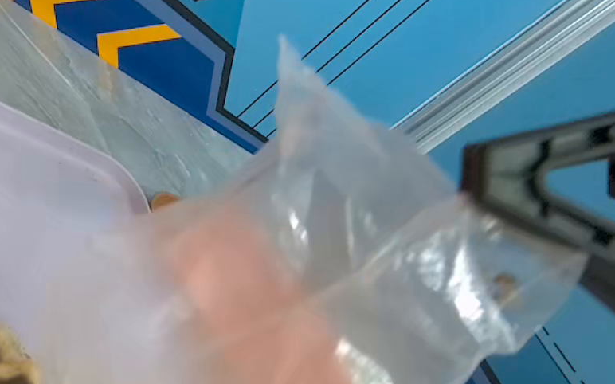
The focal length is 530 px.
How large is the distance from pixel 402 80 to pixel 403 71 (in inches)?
0.74

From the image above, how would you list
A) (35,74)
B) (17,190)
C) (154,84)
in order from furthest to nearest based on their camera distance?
(154,84) > (35,74) > (17,190)

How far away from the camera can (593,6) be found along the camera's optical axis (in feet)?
2.671

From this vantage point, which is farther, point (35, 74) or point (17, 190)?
point (35, 74)

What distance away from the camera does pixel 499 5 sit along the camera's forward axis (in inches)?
30.24

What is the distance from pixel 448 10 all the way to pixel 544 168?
2.016ft

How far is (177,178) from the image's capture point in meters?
0.468

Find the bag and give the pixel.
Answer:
[278, 319]

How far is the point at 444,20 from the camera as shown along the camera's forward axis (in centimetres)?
73.8

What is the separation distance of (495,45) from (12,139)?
0.700m

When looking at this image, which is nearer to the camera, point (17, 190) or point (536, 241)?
point (536, 241)

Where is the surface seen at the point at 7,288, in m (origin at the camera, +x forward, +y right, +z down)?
(0.230, -0.143, 0.044)

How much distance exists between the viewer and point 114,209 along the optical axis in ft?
1.141

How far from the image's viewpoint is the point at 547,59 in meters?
0.837

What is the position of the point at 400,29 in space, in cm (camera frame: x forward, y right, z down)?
(71.2, 10.2, -18.7)

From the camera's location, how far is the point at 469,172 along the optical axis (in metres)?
0.154

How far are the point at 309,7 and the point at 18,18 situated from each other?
324mm

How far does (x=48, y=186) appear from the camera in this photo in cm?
30.1
